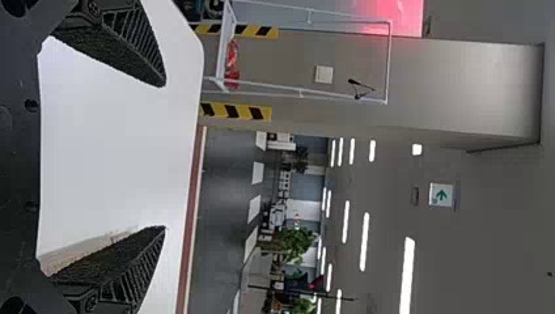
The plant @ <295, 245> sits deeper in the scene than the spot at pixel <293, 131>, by 6.3 m.
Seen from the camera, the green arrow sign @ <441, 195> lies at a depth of 2.9 m.
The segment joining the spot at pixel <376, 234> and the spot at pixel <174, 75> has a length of 5.7 m.
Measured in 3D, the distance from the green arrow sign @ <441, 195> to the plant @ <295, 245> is 6.6 m.
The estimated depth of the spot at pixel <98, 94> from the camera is 0.3 m.
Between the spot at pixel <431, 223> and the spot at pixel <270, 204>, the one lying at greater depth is the spot at pixel <270, 204>.
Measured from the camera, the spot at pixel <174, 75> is 0.5 m away.
